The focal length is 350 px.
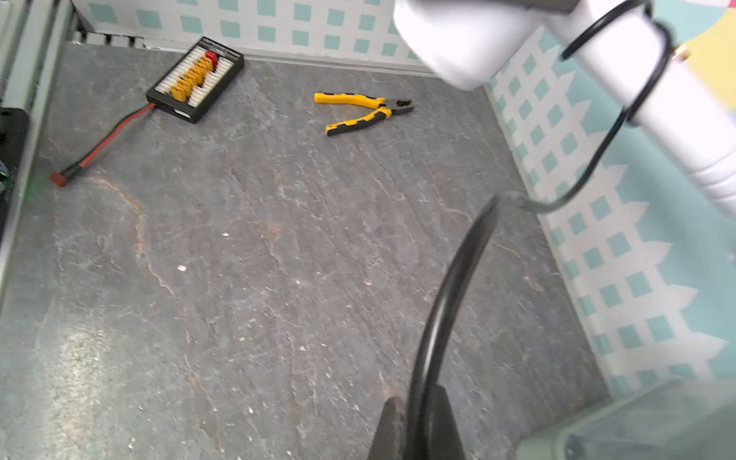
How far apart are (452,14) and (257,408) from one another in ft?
1.282

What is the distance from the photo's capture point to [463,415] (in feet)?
1.427

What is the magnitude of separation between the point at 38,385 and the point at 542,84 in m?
0.787

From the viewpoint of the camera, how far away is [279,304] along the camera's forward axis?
0.447 metres

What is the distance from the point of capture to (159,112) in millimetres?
525

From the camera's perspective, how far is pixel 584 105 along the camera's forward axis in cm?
54.4

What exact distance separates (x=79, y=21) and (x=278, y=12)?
299 millimetres

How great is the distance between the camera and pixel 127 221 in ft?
1.481

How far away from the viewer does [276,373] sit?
0.413 meters

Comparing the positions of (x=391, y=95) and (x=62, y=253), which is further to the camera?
(x=391, y=95)

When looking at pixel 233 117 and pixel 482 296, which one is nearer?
pixel 482 296

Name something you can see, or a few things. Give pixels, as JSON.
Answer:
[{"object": "cord", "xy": [450, 290]}]

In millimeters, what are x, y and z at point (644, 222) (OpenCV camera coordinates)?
(401, -10, 465)

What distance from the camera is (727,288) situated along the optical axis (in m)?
0.378

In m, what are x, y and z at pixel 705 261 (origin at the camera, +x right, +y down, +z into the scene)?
(0.426, 0.037, 0.398)

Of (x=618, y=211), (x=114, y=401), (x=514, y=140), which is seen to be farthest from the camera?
(x=514, y=140)

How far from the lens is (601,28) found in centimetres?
16.0

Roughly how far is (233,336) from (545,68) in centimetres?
64.9
